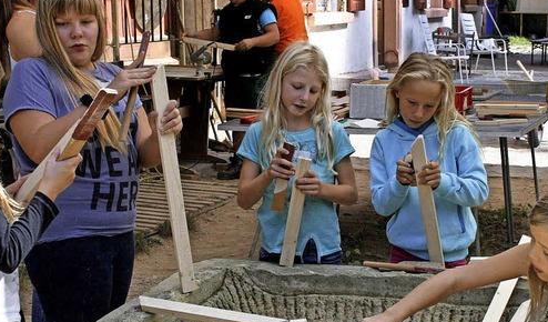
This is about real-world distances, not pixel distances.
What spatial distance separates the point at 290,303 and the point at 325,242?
0.29m

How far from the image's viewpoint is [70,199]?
2.88m

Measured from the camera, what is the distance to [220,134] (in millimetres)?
11218

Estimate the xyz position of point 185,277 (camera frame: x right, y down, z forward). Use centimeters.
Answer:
(-30, 39, 325)

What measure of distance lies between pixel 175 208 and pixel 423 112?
114 centimetres

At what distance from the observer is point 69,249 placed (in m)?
2.88

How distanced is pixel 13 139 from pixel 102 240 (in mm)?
404

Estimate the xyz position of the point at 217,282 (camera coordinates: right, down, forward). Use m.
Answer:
(-0.20, 0.44, 3.49)

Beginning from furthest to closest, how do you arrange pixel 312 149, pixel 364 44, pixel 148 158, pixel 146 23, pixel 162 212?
1. pixel 364 44
2. pixel 146 23
3. pixel 162 212
4. pixel 312 149
5. pixel 148 158

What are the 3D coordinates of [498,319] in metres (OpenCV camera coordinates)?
(0.75, 0.52, 3.23)

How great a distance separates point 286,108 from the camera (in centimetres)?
371

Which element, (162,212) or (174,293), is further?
(162,212)

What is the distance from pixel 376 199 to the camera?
3.70 metres

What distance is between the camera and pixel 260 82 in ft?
28.6

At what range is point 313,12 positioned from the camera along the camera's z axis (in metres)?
13.3

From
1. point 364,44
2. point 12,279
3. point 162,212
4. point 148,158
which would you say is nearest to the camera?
point 12,279

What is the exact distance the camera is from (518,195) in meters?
8.16

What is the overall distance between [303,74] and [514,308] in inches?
44.4

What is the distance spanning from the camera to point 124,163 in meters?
2.97

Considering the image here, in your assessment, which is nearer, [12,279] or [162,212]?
[12,279]

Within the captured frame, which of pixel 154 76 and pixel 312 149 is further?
pixel 312 149

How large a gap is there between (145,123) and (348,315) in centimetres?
103

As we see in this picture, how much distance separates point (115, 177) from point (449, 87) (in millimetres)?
1479
